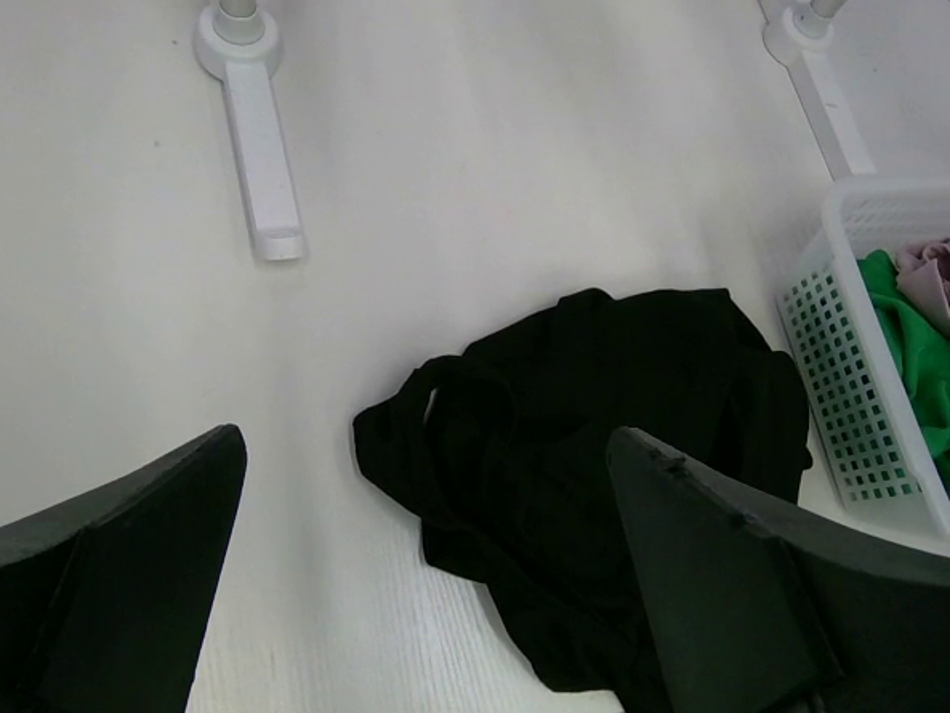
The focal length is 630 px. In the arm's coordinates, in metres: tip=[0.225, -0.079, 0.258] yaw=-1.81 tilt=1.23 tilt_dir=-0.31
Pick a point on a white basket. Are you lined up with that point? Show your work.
White basket: pixel (888, 483)
Spot straight below the gripper: (345, 531)
Error right in the image ≈ 0.346 m
Error up in the image ≈ 0.035 m
Image right, in the arm's axes = (cos(yaw), sin(yaw)) = (cos(-1.81), sin(-1.81)) = (-0.237, -0.972)
Image up, in the arm's axes = (-sin(yaw), cos(yaw)) = (0.972, -0.237)
Move = error right × image right + error up × image up = 0.346 × (-0.237, -0.972) + 0.035 × (0.972, -0.237) = (-0.048, -0.345) m
New position = tip + move = (0.225, -0.079) + (-0.048, -0.345) = (0.177, -0.424) m
Distance to move = √((-0.048)² + (-0.345)²) = 0.348 m
Lined up (within 0.02 m)? 0.348 ≥ 0.02, so no
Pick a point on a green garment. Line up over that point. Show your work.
Green garment: pixel (920, 348)
Spot straight below the gripper: (345, 531)
Error right in the image ≈ 0.356 m
Error up in the image ≈ 0.117 m
Image right, in the arm's axes = (cos(yaw), sin(yaw)) = (cos(-1.81), sin(-1.81)) = (-0.237, -0.972)
Image up, in the arm's axes = (-sin(yaw), cos(yaw)) = (0.972, -0.237)
Move = error right × image right + error up × image up = 0.356 × (-0.237, -0.972) + 0.117 × (0.972, -0.237) = (0.029, -0.374) m
New position = tip + move = (0.225, -0.079) + (0.029, -0.374) = (0.254, -0.453) m
Distance to move = √(0.029² + (-0.374)²) = 0.375 m
Lined up before moving (within 0.02 m)? 0.375 ≥ 0.02, so no
